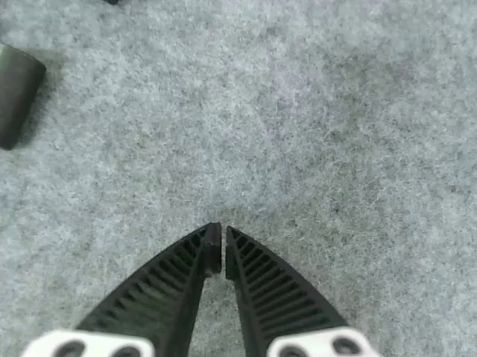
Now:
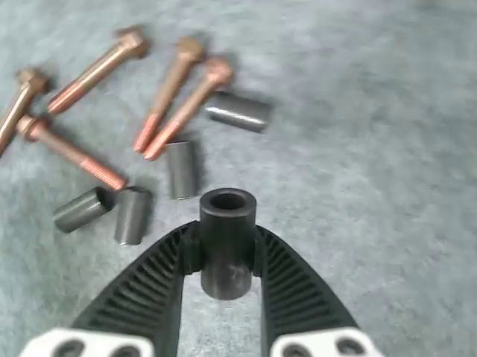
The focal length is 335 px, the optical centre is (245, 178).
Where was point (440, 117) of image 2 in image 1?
[352, 52]
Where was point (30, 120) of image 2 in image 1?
out of view
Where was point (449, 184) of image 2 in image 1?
[354, 139]
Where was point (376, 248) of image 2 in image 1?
[250, 213]
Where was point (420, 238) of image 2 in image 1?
[311, 207]
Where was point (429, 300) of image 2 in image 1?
hidden
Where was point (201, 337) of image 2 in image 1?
out of view
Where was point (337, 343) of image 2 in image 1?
on the gripper
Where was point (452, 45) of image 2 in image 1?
out of view
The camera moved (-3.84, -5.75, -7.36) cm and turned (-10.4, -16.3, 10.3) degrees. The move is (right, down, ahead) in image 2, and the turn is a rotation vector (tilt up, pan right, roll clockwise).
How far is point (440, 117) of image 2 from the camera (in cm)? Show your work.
Match in image 1: (352, 52)
Lens distortion: small
With the camera's turn undone = (352, 52) rotated by (10.4, 16.3, -10.3) degrees = (451, -82)
Shift in y = -82 − 117 = -199 px
Pixels from centre = -82 − 178 = -260 px
Depth = (focal length × move down − pixels from centre × move ahead) / shift = (335 × (-5.75) − (-260) × (-7.36)) / (-199) = (-1926.25 − 1913.6) / (-199) = -3839.85 / (-199) = 19.3 cm
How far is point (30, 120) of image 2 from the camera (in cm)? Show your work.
Match in image 1: out of view, so can't triangulate
Depth by eye ≈ 20.7 cm
